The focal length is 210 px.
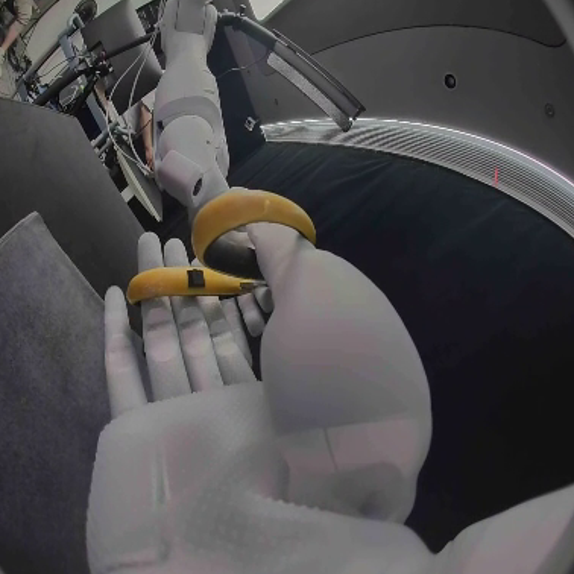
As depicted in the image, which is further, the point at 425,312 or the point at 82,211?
the point at 425,312

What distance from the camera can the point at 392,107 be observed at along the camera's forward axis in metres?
1.107

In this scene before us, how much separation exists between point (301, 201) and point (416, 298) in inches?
36.38

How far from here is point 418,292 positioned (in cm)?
79.4

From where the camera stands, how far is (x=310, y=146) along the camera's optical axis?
1.875 meters

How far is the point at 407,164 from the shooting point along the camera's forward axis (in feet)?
4.043

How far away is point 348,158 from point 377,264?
3.133ft

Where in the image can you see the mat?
(14, 357)

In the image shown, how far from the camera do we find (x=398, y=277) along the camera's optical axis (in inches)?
33.85

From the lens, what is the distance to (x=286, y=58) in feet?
1.705

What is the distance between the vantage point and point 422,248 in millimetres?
882

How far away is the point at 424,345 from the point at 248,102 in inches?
103.07

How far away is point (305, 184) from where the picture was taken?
1499mm

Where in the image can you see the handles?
(233, 228)

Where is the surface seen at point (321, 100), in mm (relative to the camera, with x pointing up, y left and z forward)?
(509, -130, 590)

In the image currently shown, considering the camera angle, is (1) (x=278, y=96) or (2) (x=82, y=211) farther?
(1) (x=278, y=96)

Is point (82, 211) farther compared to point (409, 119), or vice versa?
point (409, 119)

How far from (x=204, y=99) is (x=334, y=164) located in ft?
4.878

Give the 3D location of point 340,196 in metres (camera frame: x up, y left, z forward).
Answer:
(0.474, -0.363, 1.284)
